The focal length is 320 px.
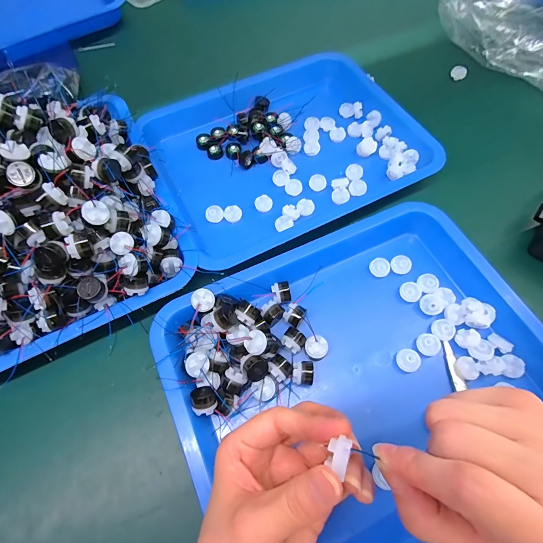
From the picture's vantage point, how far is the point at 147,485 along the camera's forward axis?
0.27 m

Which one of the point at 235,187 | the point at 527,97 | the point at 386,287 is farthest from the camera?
the point at 527,97

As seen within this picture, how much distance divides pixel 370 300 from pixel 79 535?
1.080 ft

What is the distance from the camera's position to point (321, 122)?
0.44 meters

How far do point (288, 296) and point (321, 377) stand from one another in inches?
3.33

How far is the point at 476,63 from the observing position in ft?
1.63

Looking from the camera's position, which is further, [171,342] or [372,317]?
[372,317]

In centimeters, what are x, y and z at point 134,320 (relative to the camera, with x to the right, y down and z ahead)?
(-13.3, 4.7, 30.4)

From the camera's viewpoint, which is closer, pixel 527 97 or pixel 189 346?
pixel 189 346

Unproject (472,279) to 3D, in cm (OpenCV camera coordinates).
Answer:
(20.3, 0.9, 32.5)

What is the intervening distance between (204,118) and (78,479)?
42.5 cm

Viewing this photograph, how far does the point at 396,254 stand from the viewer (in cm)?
35.4

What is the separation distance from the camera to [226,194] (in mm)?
399

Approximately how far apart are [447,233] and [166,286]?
294 millimetres

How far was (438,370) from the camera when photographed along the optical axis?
29.8 cm

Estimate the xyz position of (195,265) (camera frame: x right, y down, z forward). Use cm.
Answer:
(-7.8, -0.7, 32.4)

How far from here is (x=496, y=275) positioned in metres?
0.31

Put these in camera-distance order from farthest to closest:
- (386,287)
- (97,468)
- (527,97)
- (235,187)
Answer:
(527,97)
(235,187)
(386,287)
(97,468)

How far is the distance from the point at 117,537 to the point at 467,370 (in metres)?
0.33

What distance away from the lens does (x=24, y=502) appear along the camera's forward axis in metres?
0.26

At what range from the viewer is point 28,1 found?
2.019 feet

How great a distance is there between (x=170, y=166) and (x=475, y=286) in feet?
1.26

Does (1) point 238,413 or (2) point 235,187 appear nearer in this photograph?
(1) point 238,413
